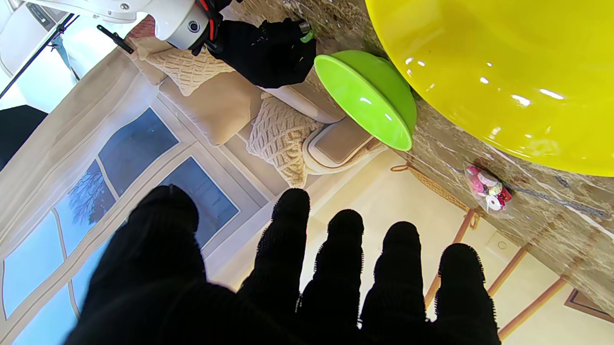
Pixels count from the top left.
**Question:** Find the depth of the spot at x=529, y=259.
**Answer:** Approximately 48.5 centimetres.

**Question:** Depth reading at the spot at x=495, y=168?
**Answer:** I'd estimate 30.5 centimetres.

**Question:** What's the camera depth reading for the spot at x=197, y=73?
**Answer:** Depth: 79.4 centimetres.

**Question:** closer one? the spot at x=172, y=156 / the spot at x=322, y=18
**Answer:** Pretty sure it's the spot at x=322, y=18.

